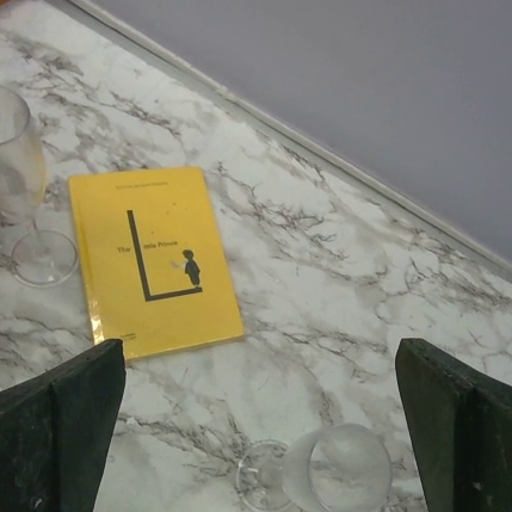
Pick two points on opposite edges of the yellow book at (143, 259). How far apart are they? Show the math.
Physical span ~ 14.6 cm
Edges: (83, 271), (220, 244)
Apparent span = sqrt((220 - 83)**2 + (271 - 244)**2) = 140 px
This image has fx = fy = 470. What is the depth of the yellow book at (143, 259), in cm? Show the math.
Depth = focal length * physical span / apparent span = 470 * 14.6 / 140 = 49.0 cm
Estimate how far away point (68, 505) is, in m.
0.107
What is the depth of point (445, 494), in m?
0.108
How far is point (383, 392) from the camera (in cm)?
52.8
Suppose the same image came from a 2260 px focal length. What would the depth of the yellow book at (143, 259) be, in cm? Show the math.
Depth = focal length * physical span / apparent span = 2260 * 14.6 / 140 = 235.7 cm
